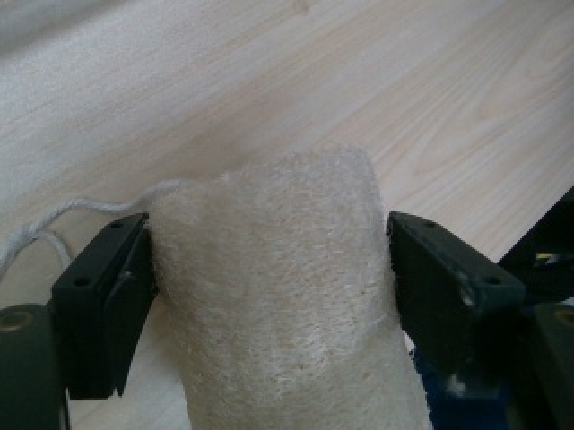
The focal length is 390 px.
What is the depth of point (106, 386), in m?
0.066
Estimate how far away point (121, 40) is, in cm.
11.4
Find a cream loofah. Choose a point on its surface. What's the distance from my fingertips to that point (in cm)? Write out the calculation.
Where the fingertips would meet: at (264, 241), depth ≈ 11.4 cm
Cream loofah: at (271, 255), depth ≈ 7.2 cm
Ahead = object depth − fingertip depth = 7.2 − 11.4 = -4.2 cm
Right of the fingertips ≈ -0.2 cm
Down from the fingertips ≈ 0.0 cm
Straight-line distance = √(ahead² + right² + down²) = √((-4.2)² + (-0.2)² + 0.0²) = 4.2 cm
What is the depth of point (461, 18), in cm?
16.5
